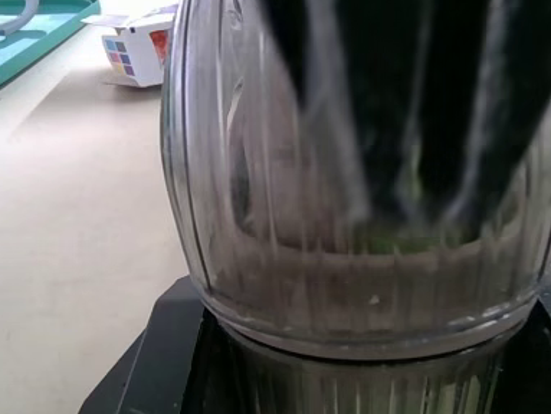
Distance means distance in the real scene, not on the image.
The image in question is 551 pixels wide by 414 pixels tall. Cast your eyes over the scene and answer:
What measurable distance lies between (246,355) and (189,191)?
0.022m

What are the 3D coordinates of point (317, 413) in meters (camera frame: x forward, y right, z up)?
(0.069, 0.005, -0.025)

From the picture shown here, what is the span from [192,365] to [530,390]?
1.69 inches

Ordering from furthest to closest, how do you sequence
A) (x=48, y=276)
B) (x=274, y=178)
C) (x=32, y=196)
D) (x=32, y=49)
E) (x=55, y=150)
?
(x=32, y=49), (x=55, y=150), (x=32, y=196), (x=48, y=276), (x=274, y=178)

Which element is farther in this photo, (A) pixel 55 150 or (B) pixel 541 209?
(A) pixel 55 150

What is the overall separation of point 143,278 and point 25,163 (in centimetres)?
12.6

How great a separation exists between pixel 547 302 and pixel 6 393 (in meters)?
0.148

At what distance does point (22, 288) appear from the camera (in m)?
0.199

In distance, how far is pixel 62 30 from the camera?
43.7cm

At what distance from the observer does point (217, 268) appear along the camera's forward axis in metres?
0.064

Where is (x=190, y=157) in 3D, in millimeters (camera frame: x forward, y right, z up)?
(61, -9, 5)

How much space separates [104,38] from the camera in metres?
0.310

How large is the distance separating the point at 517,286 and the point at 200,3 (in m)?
0.046

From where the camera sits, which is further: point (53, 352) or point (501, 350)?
point (53, 352)

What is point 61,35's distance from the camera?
43.4cm

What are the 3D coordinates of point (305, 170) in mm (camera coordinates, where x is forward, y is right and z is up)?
(55, 3, 4)

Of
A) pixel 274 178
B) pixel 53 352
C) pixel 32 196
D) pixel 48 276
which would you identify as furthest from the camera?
pixel 32 196

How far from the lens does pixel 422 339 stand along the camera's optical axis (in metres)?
0.061

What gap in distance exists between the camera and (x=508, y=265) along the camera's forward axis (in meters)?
0.060

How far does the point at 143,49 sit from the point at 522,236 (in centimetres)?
27.5

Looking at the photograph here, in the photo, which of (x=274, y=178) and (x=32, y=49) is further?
(x=32, y=49)

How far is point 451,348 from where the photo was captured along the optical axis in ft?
0.203

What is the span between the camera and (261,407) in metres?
0.075
